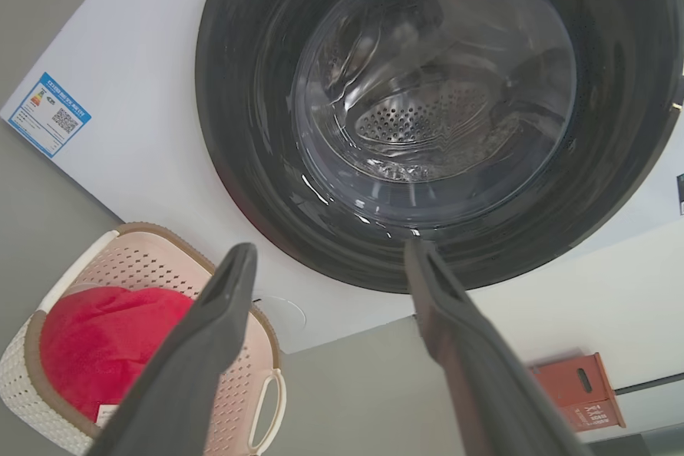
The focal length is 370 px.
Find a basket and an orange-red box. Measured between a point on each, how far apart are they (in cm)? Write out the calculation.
Basket: at (19, 384), depth ≈ 31.0 cm
Orange-red box: at (575, 391), depth ≈ 144.2 cm
Gap across the image ≈ 137.1 cm
Depth gap = 144.2 − 31.0 = 113.2 cm
Total distance = √(gap across the image² + depth gap²) = √(137.1² + 113.2²) = 177.8 cm
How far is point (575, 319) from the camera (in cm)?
137.1
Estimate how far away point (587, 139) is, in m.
0.386
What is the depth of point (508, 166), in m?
0.445
